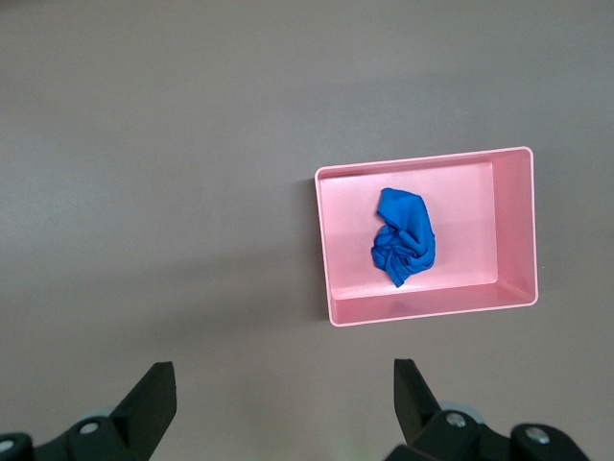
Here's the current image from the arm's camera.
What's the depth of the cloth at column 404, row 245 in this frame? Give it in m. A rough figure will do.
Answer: 0.61 m
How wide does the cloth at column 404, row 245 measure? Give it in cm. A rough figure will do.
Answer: 9 cm
